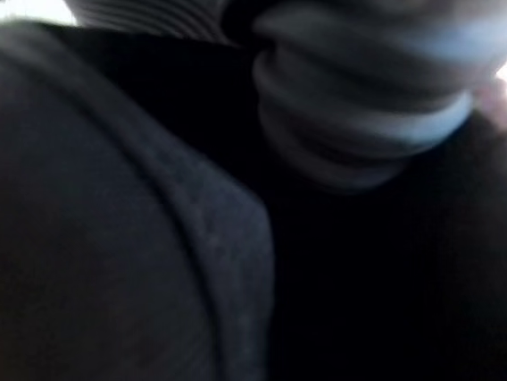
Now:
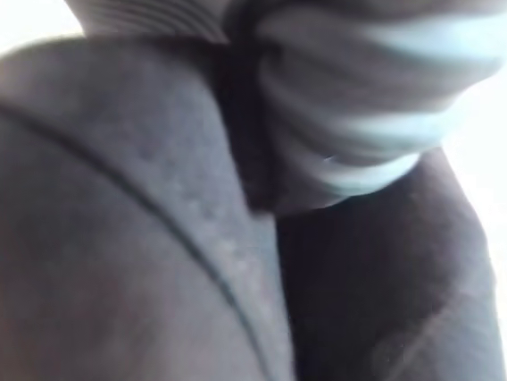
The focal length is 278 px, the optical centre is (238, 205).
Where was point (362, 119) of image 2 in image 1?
moved
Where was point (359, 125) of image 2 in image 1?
moved
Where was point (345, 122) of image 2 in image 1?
moved
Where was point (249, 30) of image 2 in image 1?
on the gripper
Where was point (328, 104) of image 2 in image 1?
moved
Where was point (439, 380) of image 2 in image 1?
out of view
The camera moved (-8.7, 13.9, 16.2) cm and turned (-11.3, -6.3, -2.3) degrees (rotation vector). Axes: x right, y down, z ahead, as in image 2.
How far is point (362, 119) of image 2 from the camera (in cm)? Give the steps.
Same point in image 1: it moved, so can't triangulate
Estimated depth ≈ 6.4 cm
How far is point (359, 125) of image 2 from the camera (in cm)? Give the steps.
Same point in image 1: it moved, so can't triangulate
Estimated depth ≈ 6.4 cm
